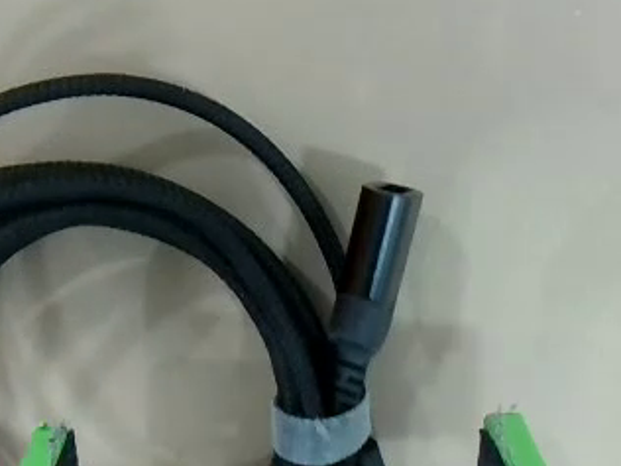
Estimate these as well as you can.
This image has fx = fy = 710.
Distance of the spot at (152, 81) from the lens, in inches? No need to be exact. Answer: 5 in
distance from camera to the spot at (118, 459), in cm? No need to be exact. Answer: 17 cm
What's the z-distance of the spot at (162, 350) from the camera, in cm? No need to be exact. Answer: 16 cm
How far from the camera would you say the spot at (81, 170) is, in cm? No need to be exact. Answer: 14 cm
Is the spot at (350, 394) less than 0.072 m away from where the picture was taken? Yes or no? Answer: no
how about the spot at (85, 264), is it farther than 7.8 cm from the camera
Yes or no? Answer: yes
